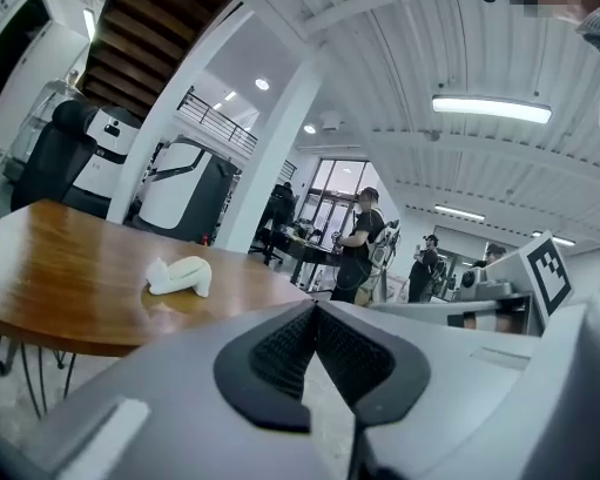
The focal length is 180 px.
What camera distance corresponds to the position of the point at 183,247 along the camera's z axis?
0.688m

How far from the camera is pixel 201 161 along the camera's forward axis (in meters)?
1.380

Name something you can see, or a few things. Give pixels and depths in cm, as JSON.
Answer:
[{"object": "soap", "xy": [181, 271], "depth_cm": 39.6}]

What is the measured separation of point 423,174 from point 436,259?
1822mm

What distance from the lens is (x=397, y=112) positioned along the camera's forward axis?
1835 mm

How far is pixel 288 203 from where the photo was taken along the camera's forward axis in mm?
2525

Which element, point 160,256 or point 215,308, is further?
point 160,256

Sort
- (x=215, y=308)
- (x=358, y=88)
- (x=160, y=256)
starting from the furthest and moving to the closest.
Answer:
(x=358, y=88) → (x=160, y=256) → (x=215, y=308)

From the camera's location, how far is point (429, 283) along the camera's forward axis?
3.027 meters

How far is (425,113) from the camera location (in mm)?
1604

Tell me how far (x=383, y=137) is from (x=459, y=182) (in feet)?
6.435

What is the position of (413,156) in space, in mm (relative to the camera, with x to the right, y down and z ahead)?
(2116, -1516, 2674)

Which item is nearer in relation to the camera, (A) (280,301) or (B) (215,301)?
(B) (215,301)

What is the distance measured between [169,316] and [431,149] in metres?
3.490

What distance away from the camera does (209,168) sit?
144.9 centimetres

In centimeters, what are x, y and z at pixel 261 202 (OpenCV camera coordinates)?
(-32.6, -30.9, 143.9)

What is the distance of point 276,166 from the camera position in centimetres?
141.7

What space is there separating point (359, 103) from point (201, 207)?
237.5 centimetres
